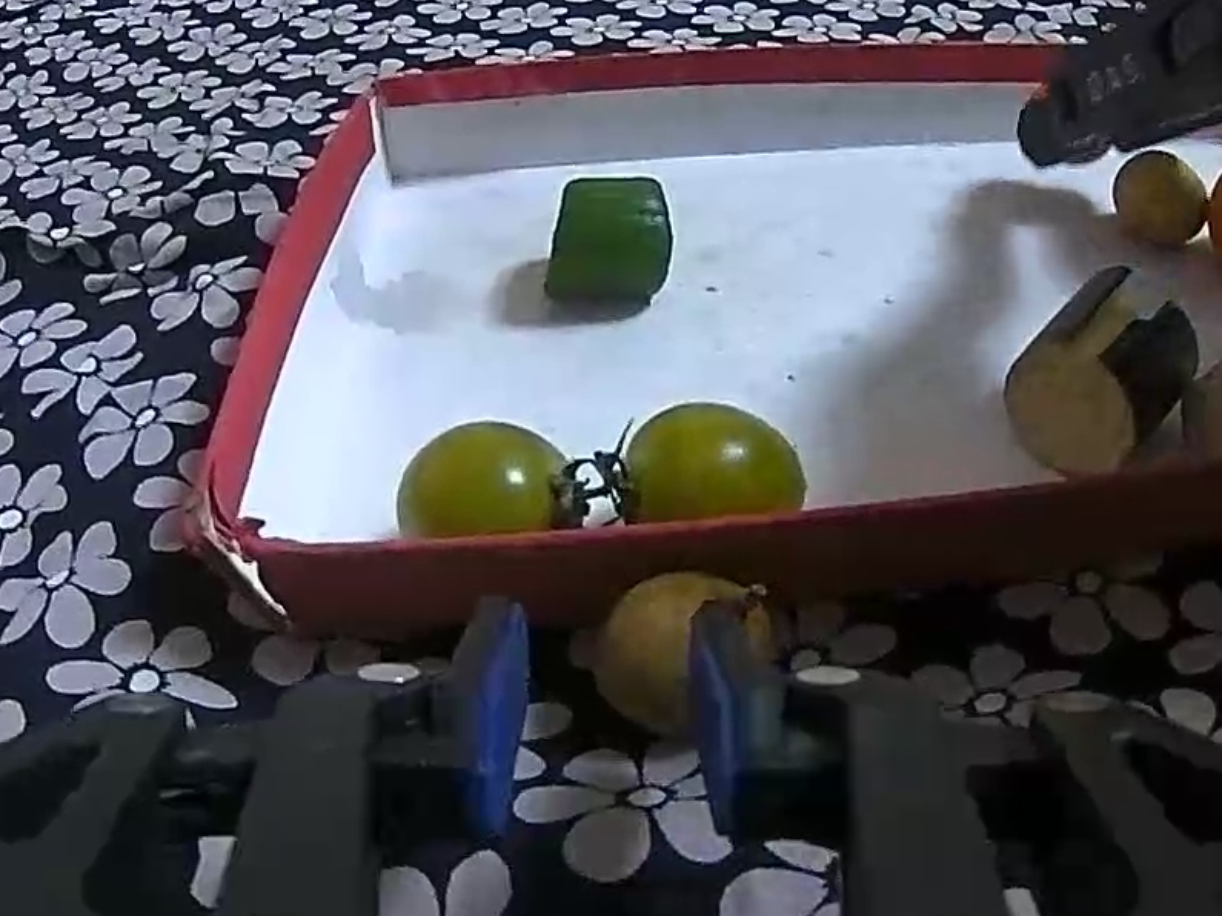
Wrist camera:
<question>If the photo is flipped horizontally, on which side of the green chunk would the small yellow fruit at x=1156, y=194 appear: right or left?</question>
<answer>left</answer>
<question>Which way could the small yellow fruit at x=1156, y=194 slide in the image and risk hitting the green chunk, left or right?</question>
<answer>left</answer>
